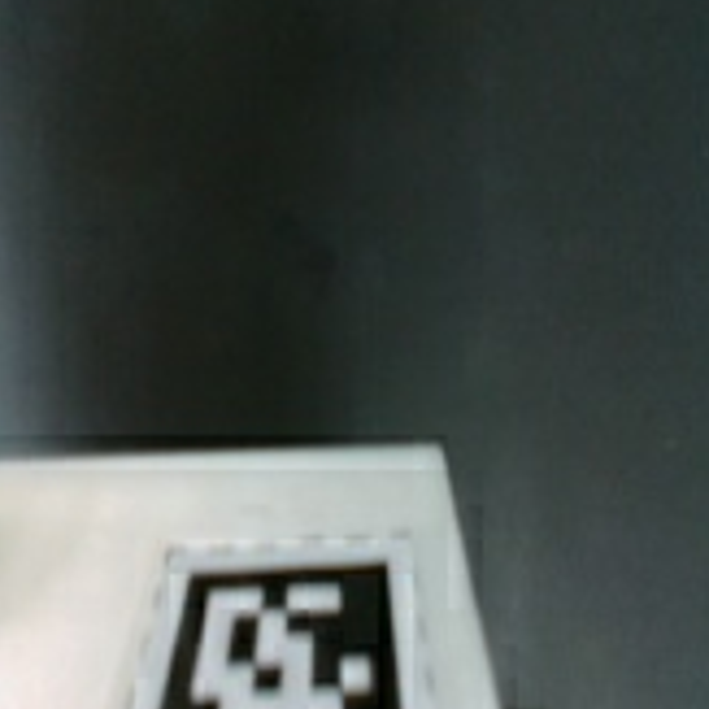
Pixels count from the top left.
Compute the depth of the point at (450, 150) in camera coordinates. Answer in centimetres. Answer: 13.4 cm from the camera.
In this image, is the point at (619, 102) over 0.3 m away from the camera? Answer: No.
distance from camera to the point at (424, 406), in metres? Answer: Somewhere near 0.143 m.
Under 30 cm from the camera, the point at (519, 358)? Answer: Yes.
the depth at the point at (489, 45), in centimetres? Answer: The point at (489, 45) sits about 13.1 cm away.
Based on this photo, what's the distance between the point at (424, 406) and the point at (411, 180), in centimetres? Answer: Just about 2.7 cm.
